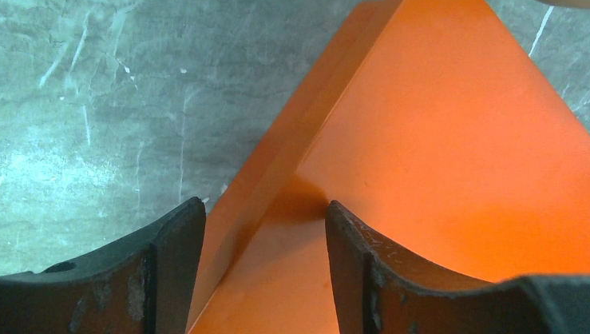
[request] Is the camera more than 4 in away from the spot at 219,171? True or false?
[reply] true
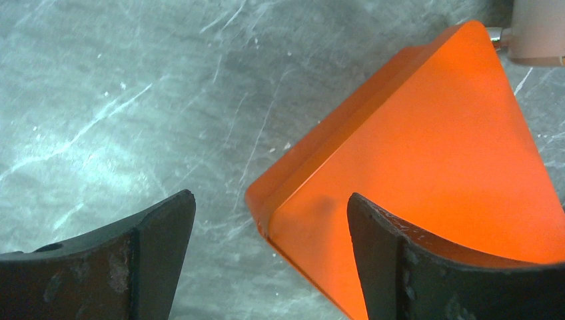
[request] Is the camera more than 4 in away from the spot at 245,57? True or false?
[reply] true
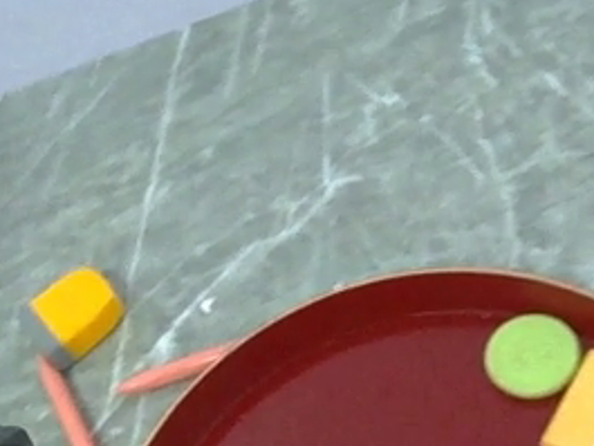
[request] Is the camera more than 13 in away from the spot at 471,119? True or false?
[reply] true
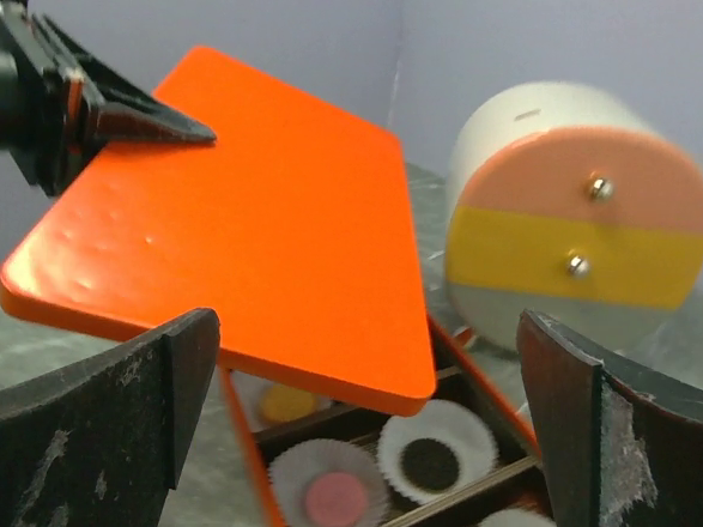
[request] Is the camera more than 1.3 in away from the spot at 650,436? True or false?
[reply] true
